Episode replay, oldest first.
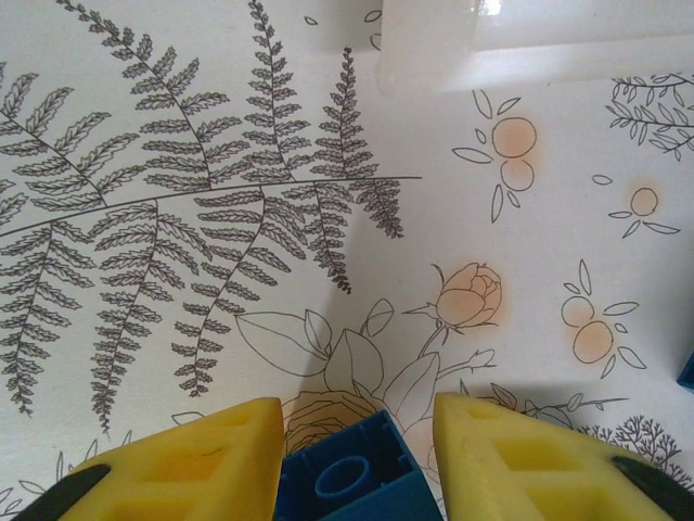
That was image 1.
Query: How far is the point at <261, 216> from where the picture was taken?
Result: About 105 mm
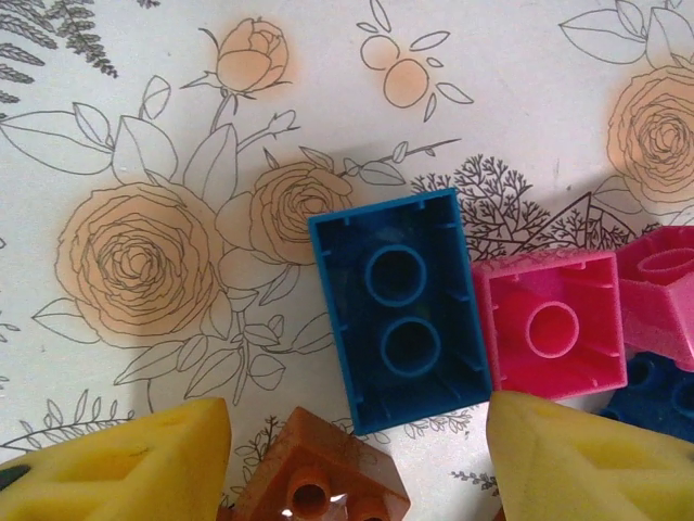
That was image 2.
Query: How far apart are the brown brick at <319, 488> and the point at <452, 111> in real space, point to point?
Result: About 97 mm
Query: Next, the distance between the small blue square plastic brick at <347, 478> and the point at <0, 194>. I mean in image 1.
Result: About 102 mm
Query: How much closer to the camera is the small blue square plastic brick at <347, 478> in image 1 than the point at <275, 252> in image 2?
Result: 20 mm
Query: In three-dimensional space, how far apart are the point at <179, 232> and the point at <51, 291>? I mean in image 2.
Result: About 34 mm
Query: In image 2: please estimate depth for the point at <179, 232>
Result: About 105 mm
